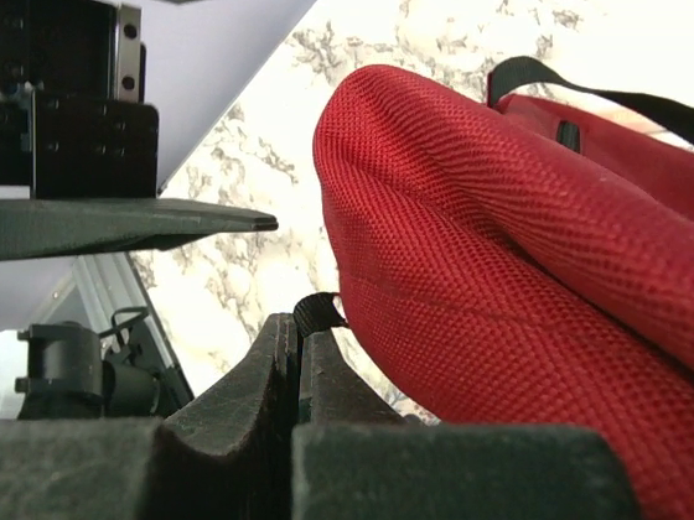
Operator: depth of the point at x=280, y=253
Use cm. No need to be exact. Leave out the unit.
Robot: 54
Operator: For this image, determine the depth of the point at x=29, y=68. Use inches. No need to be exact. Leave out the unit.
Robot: 7
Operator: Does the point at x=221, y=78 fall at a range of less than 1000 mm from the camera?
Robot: yes
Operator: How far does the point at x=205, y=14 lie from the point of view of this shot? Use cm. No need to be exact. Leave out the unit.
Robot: 63
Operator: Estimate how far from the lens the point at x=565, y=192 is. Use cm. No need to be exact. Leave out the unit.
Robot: 9
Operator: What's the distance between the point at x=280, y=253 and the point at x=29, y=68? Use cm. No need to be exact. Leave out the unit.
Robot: 37
